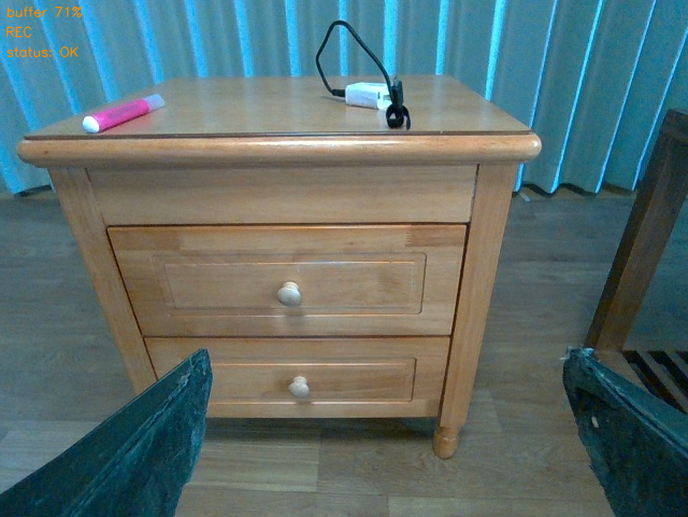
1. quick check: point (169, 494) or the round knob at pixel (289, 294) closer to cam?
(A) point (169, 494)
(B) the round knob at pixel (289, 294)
(A)
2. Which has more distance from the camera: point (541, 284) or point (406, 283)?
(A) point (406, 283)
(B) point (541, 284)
(B)
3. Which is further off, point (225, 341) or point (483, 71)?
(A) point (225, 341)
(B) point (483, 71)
(B)
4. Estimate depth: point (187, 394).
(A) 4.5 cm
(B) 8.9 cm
(B)
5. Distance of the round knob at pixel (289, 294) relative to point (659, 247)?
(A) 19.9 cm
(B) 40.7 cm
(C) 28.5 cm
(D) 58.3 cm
(D)
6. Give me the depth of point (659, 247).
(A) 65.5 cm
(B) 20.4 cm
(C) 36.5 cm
(A)
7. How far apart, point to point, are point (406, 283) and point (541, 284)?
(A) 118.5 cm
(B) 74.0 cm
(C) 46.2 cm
(B)
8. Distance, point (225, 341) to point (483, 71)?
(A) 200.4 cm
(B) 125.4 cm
(B)
